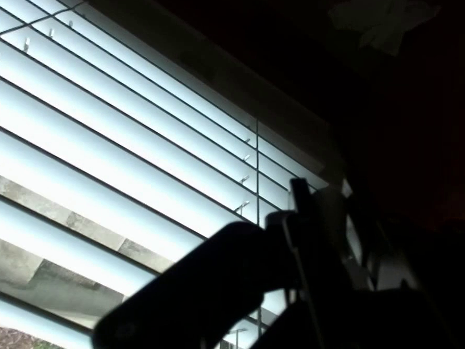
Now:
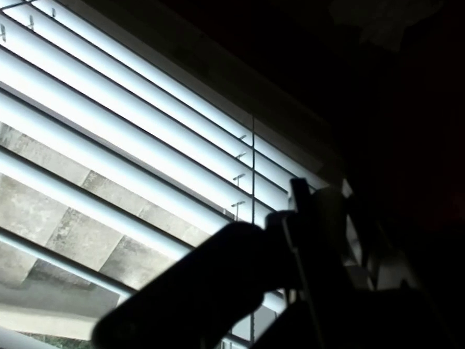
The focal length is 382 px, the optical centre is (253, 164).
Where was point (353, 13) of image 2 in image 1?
[353, 18]
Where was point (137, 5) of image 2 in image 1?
[142, 11]
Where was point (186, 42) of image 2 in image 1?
[190, 47]
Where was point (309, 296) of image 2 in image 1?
on the gripper
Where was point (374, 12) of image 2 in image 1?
[373, 17]
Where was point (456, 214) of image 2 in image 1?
[453, 214]
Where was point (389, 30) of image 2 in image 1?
[388, 34]
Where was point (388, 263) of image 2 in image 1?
on the gripper
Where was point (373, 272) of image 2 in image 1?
on the gripper
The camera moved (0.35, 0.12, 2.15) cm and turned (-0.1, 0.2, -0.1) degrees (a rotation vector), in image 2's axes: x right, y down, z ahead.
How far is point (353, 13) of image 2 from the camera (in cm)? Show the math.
Same point in image 1: (353, 18)
Lens distortion: small
With the camera's turn undone = (353, 18) rotated by (0.1, -0.2, 0.1) degrees = (352, 18)
Shift in y = 18 - 13 = 5 px, too small to triangulate
Estimated depth ≈ 87.2 cm
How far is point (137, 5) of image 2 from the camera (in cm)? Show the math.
Same point in image 1: (142, 11)
Lens distortion: small
With the camera's turn undone = (142, 11) rotated by (0.1, -0.2, 0.1) degrees = (141, 10)
Shift in y = 10 - 5 = 5 px, too small to triangulate
Estimated depth ≈ 84.7 cm
